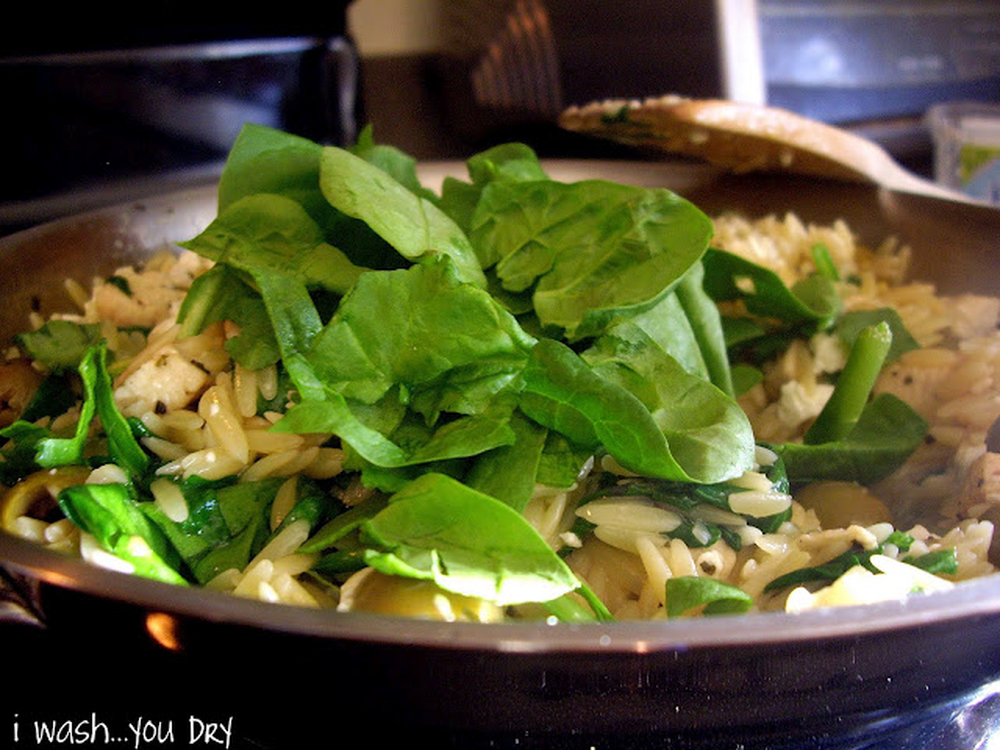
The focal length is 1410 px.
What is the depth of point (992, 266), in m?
0.457
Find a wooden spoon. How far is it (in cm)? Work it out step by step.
Pixel: (746, 139)
Edges: (567, 108), (971, 199)
Size in the image = √((971 - 567)² + (199 - 108)²) = 414 px
Actual size ≈ 13.8 cm
Distance from the camera = focal length · actual size / size in the image = 1410 · 13.8 / 414 = 47.0 cm
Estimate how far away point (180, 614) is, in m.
0.266
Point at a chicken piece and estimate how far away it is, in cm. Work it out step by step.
Pixel: (147, 291)
Edges: (96, 313), (210, 264)
Size in the image = √((210 - 96)² + (313 - 264)²) = 124 px
Actual size ≈ 3.6 cm
Distance from the camera = focal length · actual size / size in the image = 1410 · 3.6 / 124 = 40.9 cm
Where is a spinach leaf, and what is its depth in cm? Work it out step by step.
Pixel: (588, 246)
Edges: (472, 239), (703, 252)
Size in the image = √((703 - 472)² + (252 - 239)²) = 231 px
Actual size ≈ 5.9 cm
Distance from the camera = focal length · actual size / size in the image = 1410 · 5.9 / 231 = 36.0 cm
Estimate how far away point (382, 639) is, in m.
0.261
